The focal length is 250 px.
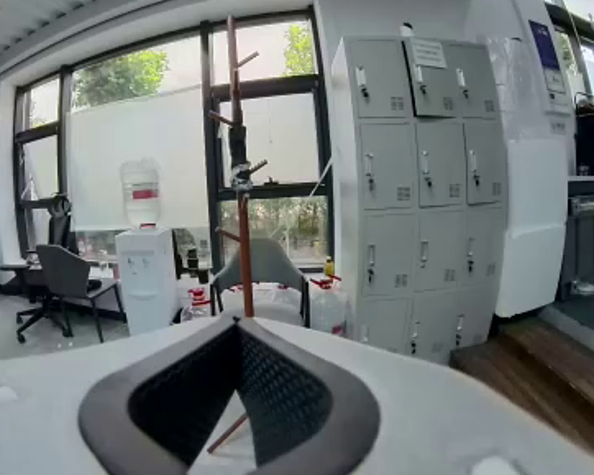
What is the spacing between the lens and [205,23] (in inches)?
60.98

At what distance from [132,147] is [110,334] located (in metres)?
1.634

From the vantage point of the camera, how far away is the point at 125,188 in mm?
1308

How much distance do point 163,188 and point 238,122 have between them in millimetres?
1539

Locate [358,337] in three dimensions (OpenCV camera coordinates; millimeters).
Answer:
(351, 557, 1391)

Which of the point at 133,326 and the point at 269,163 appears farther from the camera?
the point at 269,163

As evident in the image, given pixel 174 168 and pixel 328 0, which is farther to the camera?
pixel 174 168

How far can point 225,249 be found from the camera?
6.582ft

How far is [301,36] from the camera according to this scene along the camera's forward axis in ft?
5.540

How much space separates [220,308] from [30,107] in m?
3.241

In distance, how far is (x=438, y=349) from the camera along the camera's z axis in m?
1.436

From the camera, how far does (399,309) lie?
4.476ft

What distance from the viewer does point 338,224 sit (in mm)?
1877

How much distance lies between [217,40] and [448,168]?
202.5 cm

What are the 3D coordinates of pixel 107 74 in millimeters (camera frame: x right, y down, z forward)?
(-1793, -1560, 1633)

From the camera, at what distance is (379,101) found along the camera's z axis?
1.134m

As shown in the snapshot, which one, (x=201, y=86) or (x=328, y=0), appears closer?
(x=328, y=0)

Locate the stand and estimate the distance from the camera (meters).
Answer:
(243, 260), 0.836 meters
